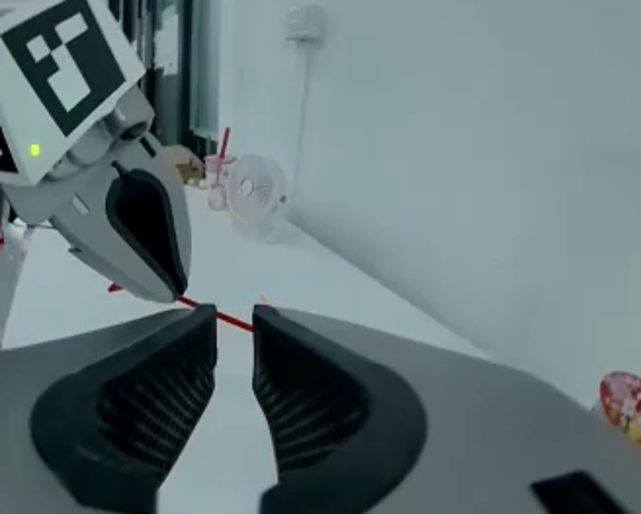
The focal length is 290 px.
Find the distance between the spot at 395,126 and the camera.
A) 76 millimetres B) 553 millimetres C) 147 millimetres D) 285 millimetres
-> B
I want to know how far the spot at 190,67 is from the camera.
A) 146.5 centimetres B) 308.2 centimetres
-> A
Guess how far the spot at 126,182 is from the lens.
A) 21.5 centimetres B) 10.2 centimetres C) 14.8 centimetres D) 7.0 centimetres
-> C
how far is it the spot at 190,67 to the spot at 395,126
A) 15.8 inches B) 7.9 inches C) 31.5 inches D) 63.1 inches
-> D
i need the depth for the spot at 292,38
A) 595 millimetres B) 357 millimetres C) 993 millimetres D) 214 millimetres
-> A
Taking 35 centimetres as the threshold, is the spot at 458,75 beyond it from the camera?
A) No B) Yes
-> B
